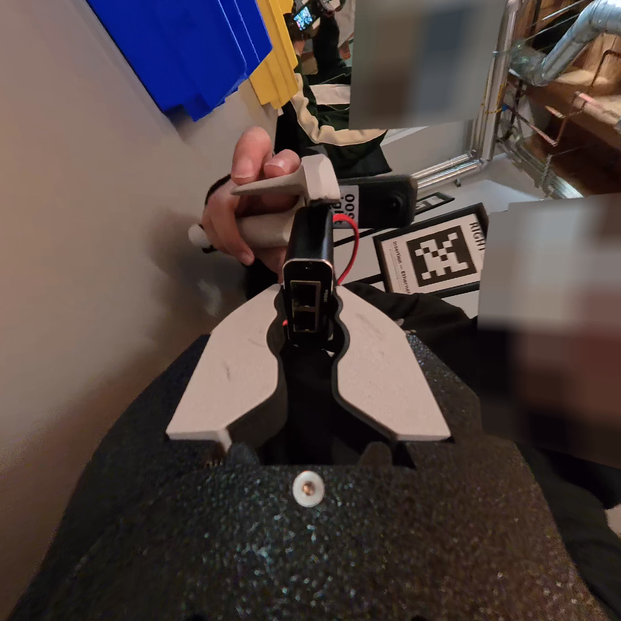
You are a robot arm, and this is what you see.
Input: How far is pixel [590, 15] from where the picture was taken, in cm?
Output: 180.6 centimetres
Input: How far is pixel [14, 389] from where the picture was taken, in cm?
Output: 12.0 centimetres
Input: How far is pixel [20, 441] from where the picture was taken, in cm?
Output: 11.8 centimetres
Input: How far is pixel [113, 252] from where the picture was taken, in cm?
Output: 18.1 centimetres
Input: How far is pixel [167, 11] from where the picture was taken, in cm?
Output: 21.0 centimetres
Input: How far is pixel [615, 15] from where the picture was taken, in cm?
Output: 166.4 centimetres
